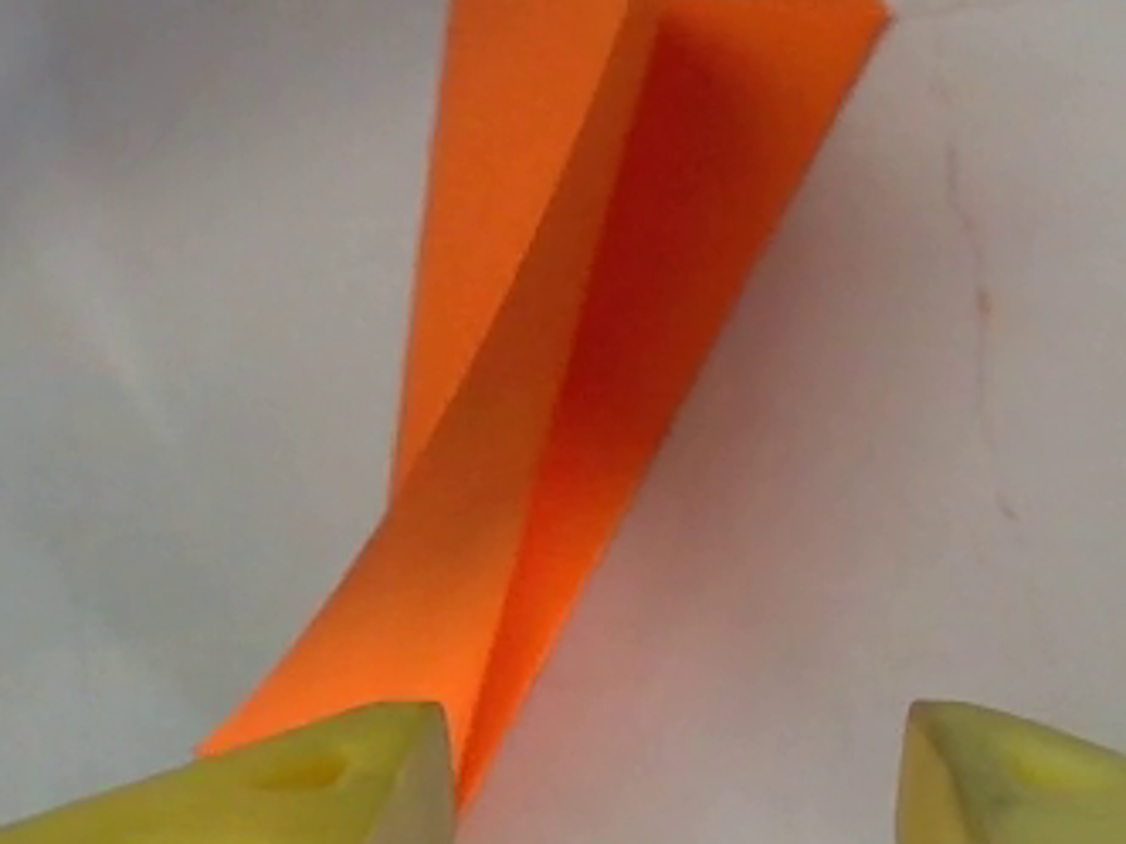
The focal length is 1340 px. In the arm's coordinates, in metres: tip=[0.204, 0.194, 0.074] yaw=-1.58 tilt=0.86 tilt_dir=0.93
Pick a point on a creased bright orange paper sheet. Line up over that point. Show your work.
Creased bright orange paper sheet: at (591, 93)
Going straight down, the gripper lands at: (1096, 614)
Gap right in the image ≈ -0.074 m
Gap up in the image ≈ 0.061 m
Image right, in the arm's axes = (cos(yaw), sin(yaw)) = (cos(-1.58), sin(-1.58)) = (-0.009, -1.000)
Image up, in the arm's axes = (-sin(yaw), cos(yaw)) = (1.000, -0.009)
Move = gap right * image right + gap up * image up = -0.074 * (-0.009, -1.000) + 0.061 * (1.000, -0.009) = (0.062, 0.073) m
Goal = tip + move = (0.204, 0.194) + (0.062, 0.073) = (0.266, 0.267) m
Length of the move = sqrt(0.062^2 + 0.073^2) = 0.096 m
Already lined up (within 0.02 m)? 0.096 >= 0.02, so no
